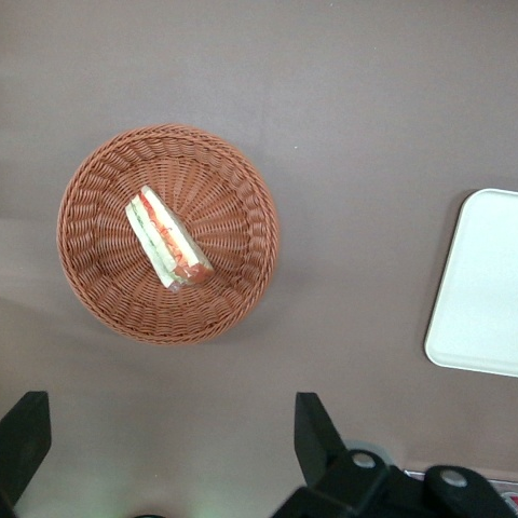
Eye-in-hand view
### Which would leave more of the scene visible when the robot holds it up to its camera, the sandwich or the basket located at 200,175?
the sandwich

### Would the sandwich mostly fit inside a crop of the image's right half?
no

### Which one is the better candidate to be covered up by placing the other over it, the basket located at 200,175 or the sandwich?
the sandwich

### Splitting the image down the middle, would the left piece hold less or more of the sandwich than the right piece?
more

